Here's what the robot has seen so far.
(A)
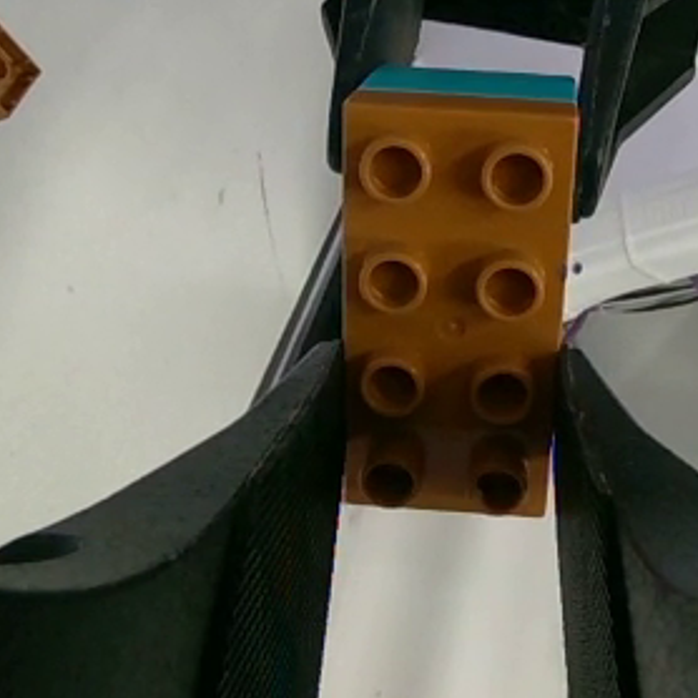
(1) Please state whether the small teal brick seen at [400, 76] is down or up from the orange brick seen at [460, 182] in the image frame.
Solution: up
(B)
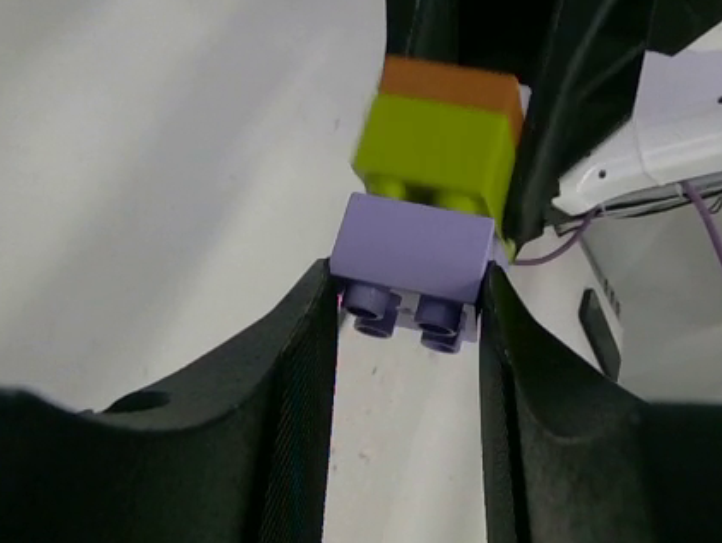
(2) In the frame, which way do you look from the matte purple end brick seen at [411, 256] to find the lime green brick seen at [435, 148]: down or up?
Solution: up
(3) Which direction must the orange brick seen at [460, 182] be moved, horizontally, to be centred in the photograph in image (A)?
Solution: left
